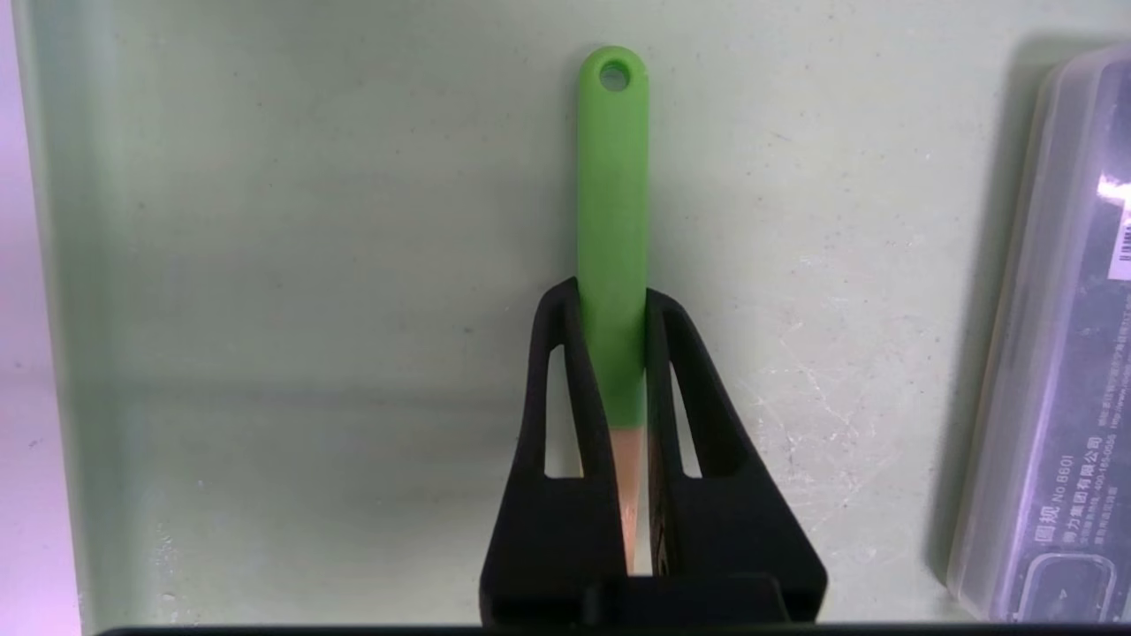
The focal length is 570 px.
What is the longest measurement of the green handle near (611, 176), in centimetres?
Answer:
8 cm
